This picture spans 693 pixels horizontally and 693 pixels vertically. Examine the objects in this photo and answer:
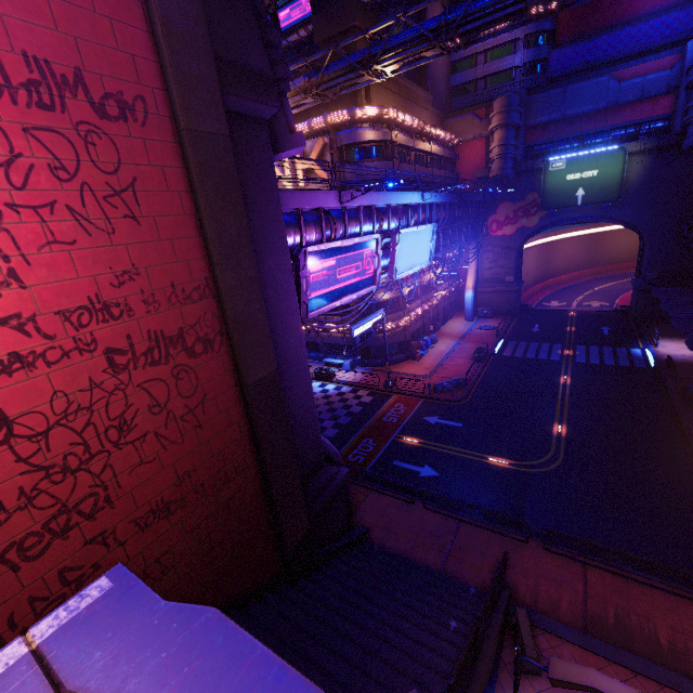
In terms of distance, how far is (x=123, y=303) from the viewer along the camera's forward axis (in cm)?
710

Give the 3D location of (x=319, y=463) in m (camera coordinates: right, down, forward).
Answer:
(-1.13, 5.03, 14.82)

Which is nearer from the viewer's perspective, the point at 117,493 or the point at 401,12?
the point at 117,493

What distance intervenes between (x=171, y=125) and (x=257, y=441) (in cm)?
820

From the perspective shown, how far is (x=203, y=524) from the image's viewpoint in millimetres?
9109

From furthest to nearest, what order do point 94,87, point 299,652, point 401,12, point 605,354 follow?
point 605,354 → point 401,12 → point 299,652 → point 94,87

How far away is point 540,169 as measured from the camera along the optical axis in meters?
40.4

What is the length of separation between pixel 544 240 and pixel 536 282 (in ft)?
22.8

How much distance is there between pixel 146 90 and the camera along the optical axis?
7.14 metres

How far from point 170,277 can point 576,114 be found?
49.1 metres

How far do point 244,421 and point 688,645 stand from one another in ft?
52.6

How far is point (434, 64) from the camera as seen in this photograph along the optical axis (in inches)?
1764

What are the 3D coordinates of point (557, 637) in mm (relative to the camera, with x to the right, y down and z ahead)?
(7237, 9990, 11906)

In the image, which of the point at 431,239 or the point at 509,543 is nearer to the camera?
the point at 509,543

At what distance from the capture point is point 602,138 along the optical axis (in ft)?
126

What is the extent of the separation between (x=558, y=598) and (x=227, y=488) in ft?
42.8

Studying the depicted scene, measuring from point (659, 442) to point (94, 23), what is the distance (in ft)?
97.4

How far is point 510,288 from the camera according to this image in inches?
1806

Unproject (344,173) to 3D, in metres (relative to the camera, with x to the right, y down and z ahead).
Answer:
(-0.14, -15.22, 30.53)

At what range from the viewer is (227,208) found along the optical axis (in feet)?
28.3

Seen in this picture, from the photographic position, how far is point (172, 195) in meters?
7.76

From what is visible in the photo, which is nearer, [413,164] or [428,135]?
[413,164]

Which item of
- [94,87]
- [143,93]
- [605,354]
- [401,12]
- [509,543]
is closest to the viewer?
[94,87]
